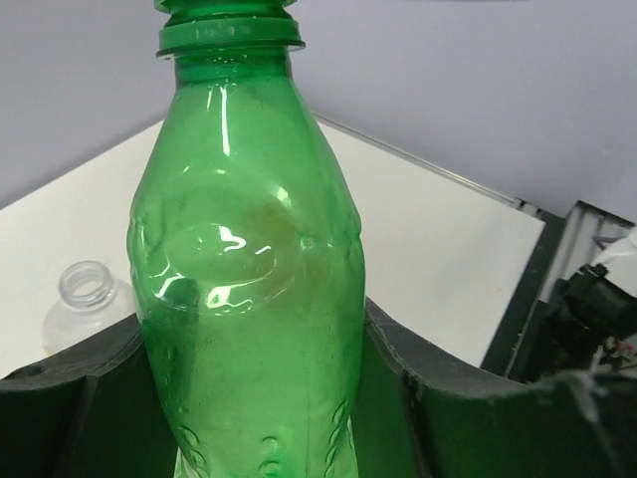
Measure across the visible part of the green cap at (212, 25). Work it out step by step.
Real size ≈ 2.6 cm
Edges: (164, 27), (295, 22)
Size in the image = √((295 - 164)² + (27 - 22)²) = 131 px
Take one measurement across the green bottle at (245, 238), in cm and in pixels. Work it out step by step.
Real size ≈ 4.9 cm
Edges: (127, 238), (358, 238)
Size in the image = 358 - 127 = 231 px
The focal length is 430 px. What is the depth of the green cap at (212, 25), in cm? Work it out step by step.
Depth = focal length × real size / size in the image = 430 × 2.6 / 131 = 8.5 cm
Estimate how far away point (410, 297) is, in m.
0.60
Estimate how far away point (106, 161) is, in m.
0.76
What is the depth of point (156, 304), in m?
0.09
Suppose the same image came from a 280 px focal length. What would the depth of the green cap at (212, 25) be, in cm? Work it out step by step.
Depth = focal length × real size / size in the image = 280 × 2.6 / 131 = 5.6 cm
